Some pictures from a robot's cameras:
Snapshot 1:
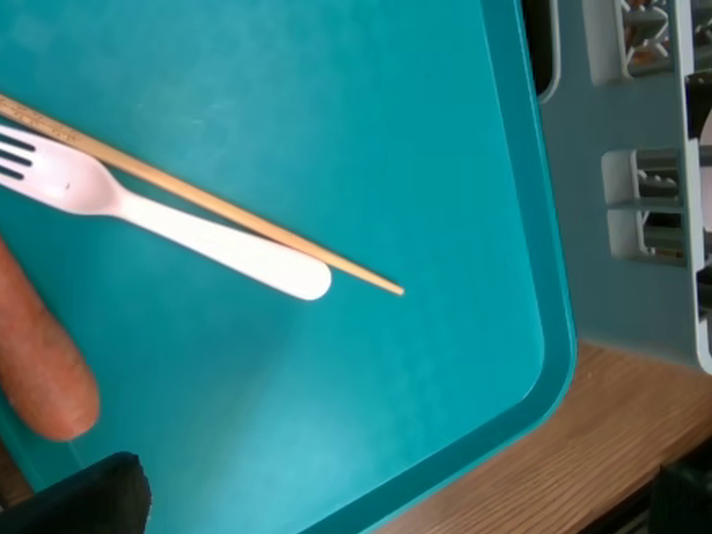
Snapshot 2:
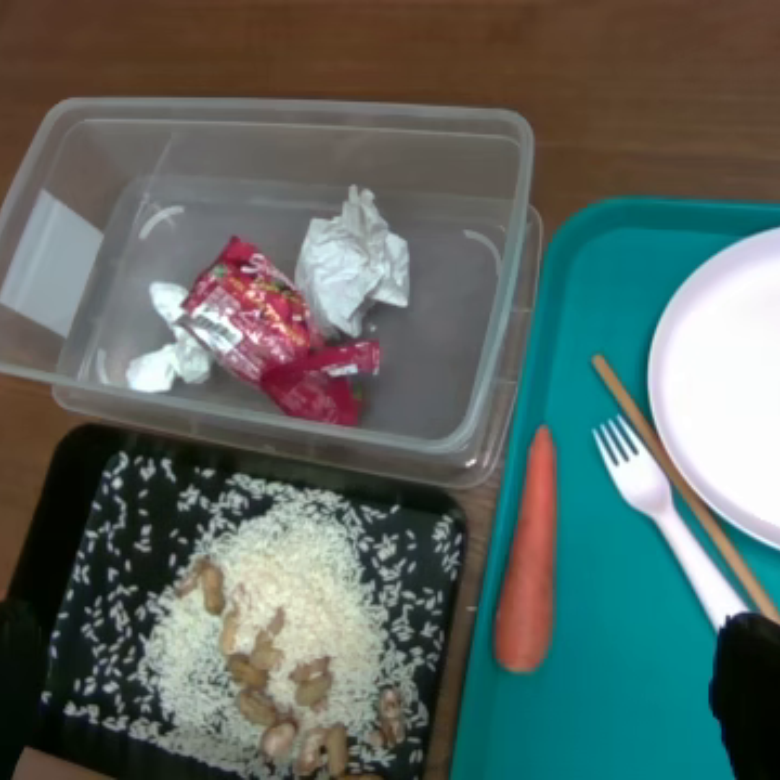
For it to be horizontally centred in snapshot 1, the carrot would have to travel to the right.
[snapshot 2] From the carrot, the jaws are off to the left as seen in the photo.
